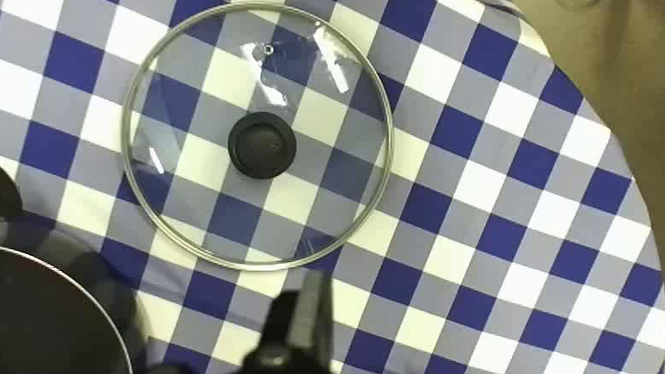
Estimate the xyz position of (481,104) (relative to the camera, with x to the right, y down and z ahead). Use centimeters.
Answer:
(14.2, -7.9, 59.0)

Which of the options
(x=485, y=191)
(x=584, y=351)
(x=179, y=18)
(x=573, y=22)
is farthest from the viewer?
(x=573, y=22)

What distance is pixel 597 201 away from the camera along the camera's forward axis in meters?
0.61

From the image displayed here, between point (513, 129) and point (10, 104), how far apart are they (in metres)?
0.45

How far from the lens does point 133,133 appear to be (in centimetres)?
57.6

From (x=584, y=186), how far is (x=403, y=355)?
0.832 ft

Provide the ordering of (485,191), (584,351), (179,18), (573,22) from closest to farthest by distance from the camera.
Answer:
(179,18) < (485,191) < (584,351) < (573,22)

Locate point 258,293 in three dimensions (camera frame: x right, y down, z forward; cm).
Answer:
(-7.2, 10.5, 61.6)

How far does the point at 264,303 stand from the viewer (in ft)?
2.03

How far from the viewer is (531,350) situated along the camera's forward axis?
644mm

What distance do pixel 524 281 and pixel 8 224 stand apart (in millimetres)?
480

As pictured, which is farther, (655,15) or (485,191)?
(655,15)

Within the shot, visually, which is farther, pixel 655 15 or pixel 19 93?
pixel 655 15

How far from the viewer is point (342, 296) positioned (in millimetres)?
622

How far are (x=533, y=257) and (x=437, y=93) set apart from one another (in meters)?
0.20

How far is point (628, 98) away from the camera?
1333 millimetres

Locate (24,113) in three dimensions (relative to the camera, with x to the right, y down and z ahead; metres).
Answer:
(-0.266, -0.063, 0.573)

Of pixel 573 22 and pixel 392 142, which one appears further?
pixel 573 22

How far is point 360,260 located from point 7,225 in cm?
30.7

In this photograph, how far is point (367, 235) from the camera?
0.61 m

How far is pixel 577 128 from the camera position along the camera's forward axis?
23.57 inches

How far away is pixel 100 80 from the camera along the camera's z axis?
57.0 cm

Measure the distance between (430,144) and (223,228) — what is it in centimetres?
21.2
